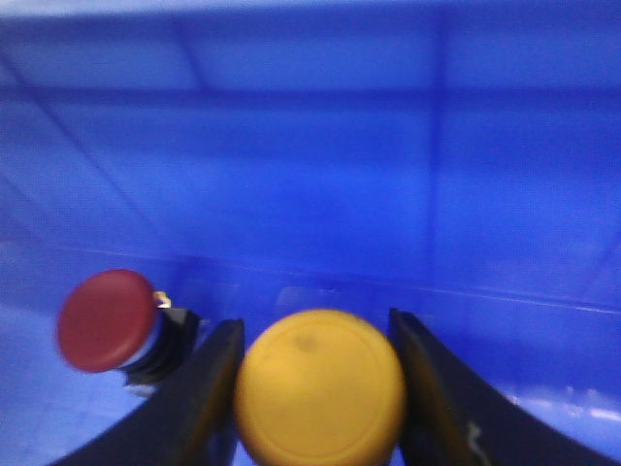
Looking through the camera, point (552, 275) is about 0.209 meters away.
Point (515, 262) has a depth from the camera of 0.206 meters.
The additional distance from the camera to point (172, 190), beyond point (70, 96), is 0.040 meters.
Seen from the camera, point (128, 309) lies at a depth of 0.180 meters.
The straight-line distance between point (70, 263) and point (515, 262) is 0.246 meters.
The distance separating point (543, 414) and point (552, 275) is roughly 0.059 meters.
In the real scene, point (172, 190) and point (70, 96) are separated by 0.057 meters, point to point.
